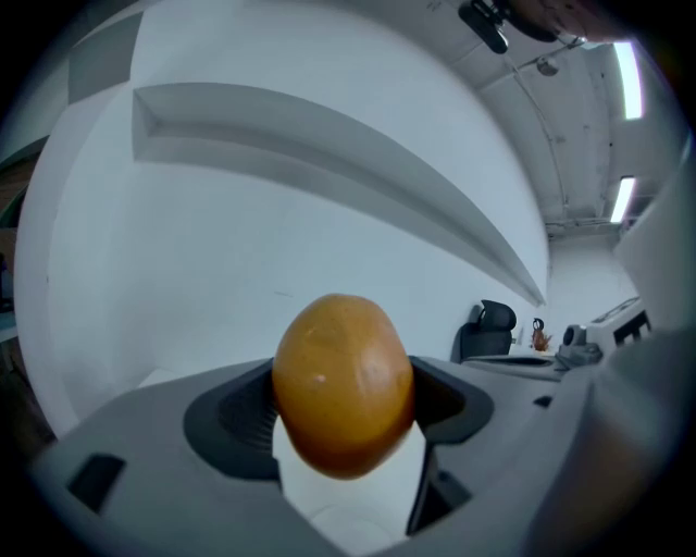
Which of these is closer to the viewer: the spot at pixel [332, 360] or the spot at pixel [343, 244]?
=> the spot at pixel [332, 360]
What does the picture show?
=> It shows a wide-angle view of a gripper holding a smooth orange-brown object in a white-walled room.
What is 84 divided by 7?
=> 84 divided by 7 is 12.
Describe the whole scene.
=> A gripper holds a rounded, shiny orange-brown object between its dark fingertips. Behind it is a white wall with a long recessed ledge. On the right there is a black chair, and bright strip lights hang from the ceiling.
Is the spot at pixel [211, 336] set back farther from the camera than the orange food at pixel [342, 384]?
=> yes
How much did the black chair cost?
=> Can't tell from the photo.
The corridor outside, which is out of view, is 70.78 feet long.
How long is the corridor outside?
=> The corridor outside is 70.78 feet long.
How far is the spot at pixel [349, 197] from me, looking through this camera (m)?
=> 0.467 meters
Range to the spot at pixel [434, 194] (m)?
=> 0.520 meters
